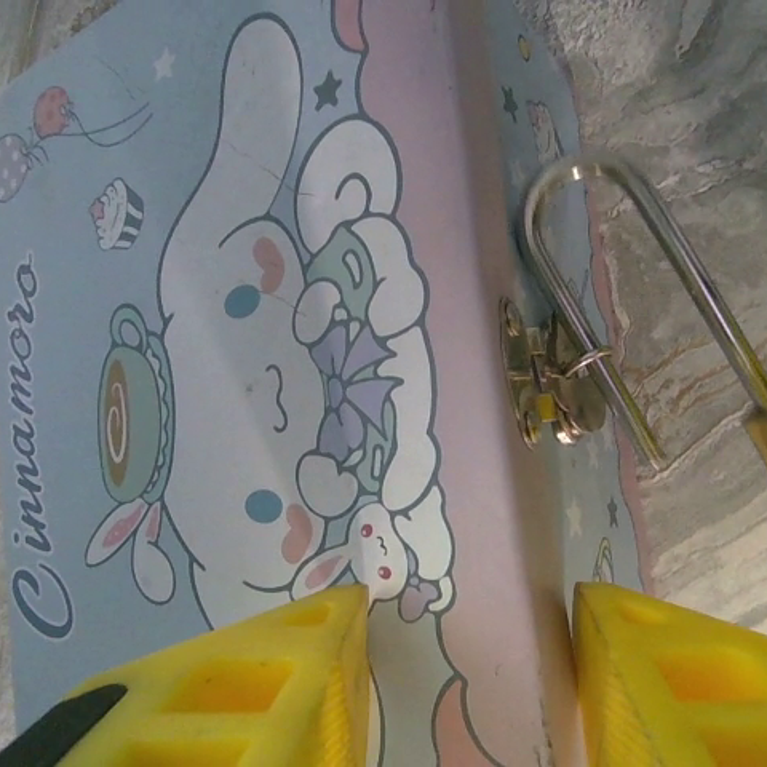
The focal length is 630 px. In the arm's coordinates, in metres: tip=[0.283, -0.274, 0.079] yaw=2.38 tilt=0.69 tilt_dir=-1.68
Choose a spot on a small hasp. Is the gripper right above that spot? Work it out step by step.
Small hasp: at (548, 376)
Going straight down, the gripper lands at: (464, 615)
Error right in the image: about 0.011 m
Error up in the image: about 0.037 m
Image right, in the arm's axes = (cos(yaw), sin(yaw)) = (cos(2.38), sin(2.38)) = (-0.724, 0.690)
Image up, in the arm's axes = (-sin(yaw), cos(yaw)) = (-0.690, -0.724)
Move = error right * image right + error up * image up = 0.011 * (-0.724, 0.690) + 0.037 * (-0.690, -0.724) = (-0.033, -0.019) m
Goal = tip + move = (0.283, -0.274) + (-0.033, -0.019) = (0.250, -0.293) m
Length of the move = sqrt((-0.033)^2 + (-0.019)^2) = 0.038 m
Lined up (within 0.02 m)? 0.038 >= 0.02, so no
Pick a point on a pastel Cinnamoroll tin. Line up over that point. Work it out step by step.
Pastel Cinnamoroll tin: at (248, 320)
Going straight down, the gripper lands at: (464, 615)
Error right in the image: about -0.038 m
Error up in the image: about 0.047 m
Image right, in the arm's axes = (cos(yaw), sin(yaw)) = (cos(2.38), sin(2.38)) = (-0.724, 0.690)
Image up, in the arm's axes = (-sin(yaw), cos(yaw)) = (-0.690, -0.724)
Move = error right * image right + error up * image up = -0.038 * (-0.724, 0.690) + 0.047 * (-0.690, -0.724) = (-0.005, -0.060) m
Goal = tip + move = (0.283, -0.274) + (-0.005, -0.060) = (0.278, -0.334) m
Length of the move = sqrt((-0.005)^2 + (-0.060)^2) = 0.060 m
Lined up to begin with (within 0.02 m)? 0.060 >= 0.02, so no
